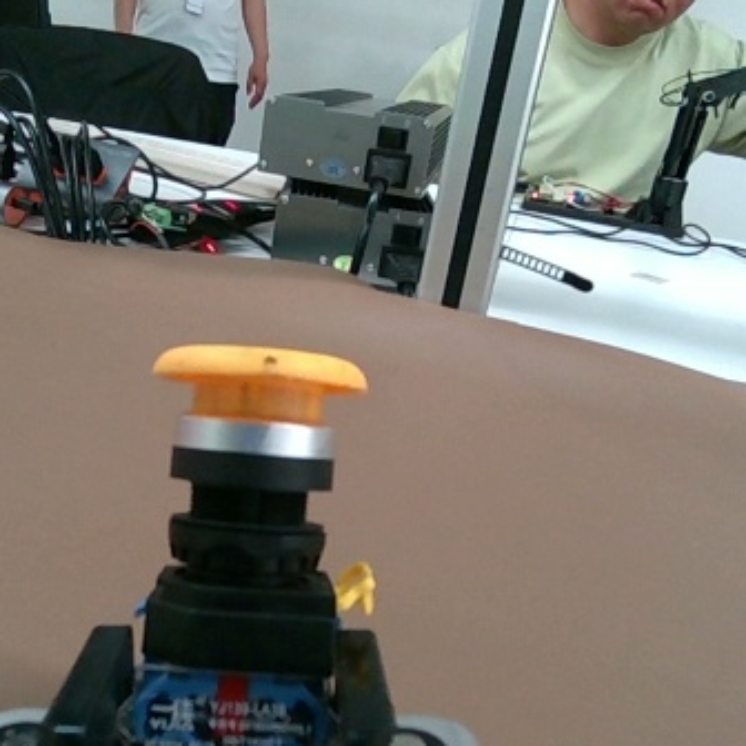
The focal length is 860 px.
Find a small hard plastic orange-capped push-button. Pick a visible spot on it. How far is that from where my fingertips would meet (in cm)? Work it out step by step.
Where the fingertips would meet: at (232, 714), depth ≈ 16.4 cm
Small hard plastic orange-capped push-button: at (243, 380), depth ≈ 13.6 cm
Ahead = object depth - fingertip depth = 13.6 - 16.4 = -2.8 cm
Right of the fingertips ≈ 0.3 cm
Down from the fingertips ≈ -6.4 cm
Straight-line distance = √(ahead² + right² + down²) = √((-2.8)² + 0.3² + (-6.4)²) = 7.0 cm
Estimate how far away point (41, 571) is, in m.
0.240
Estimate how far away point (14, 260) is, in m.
0.526
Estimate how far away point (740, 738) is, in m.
0.213
